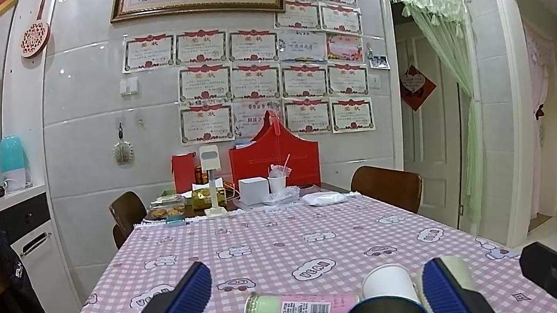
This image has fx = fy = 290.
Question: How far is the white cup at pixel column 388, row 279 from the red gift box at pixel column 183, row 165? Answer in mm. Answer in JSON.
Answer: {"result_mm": 1089}

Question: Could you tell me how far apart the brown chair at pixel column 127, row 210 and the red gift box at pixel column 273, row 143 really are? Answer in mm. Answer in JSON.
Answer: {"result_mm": 684}

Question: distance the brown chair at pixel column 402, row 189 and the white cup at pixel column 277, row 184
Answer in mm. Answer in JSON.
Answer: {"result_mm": 479}

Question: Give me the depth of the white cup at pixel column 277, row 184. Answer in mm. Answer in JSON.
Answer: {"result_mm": 1108}

